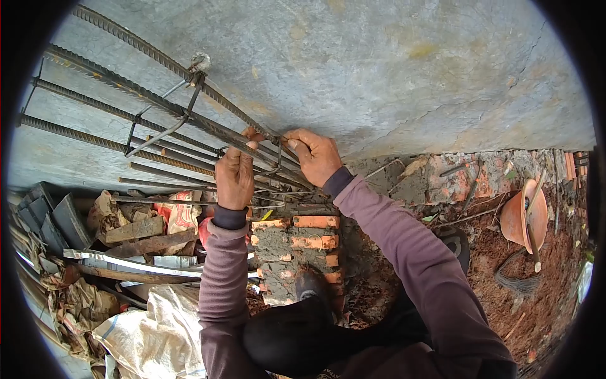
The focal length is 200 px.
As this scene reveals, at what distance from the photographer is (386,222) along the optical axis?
288mm

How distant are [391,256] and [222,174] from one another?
296 mm

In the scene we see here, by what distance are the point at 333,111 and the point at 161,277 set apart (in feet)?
3.07

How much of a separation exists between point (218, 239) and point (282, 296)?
520mm

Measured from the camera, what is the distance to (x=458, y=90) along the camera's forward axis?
0.666 ft

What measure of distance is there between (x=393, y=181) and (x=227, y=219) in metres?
0.52

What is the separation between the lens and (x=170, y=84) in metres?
0.17

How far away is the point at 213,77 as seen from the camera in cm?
18.2

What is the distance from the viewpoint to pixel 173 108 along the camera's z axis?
126 millimetres

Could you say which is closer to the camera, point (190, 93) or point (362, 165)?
point (190, 93)

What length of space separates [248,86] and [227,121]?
106 mm

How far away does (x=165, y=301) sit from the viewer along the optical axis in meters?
0.53

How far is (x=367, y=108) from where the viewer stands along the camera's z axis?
0.29 metres

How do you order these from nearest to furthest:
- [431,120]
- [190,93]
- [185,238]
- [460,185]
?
[190,93] → [431,120] → [460,185] → [185,238]

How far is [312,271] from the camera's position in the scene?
621 mm

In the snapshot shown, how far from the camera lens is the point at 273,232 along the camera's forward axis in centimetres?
69.1

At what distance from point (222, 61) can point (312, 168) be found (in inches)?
8.41

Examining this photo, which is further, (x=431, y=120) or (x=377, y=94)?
(x=431, y=120)

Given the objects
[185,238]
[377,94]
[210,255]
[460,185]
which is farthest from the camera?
[185,238]

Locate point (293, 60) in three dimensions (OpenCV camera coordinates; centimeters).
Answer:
(-1.3, -14.7, 17.5)

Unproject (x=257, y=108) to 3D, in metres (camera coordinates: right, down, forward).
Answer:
(-0.074, -0.133, 0.275)

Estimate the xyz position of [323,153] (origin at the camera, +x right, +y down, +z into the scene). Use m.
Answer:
(0.029, -0.065, 0.306)

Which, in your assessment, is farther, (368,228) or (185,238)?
(185,238)
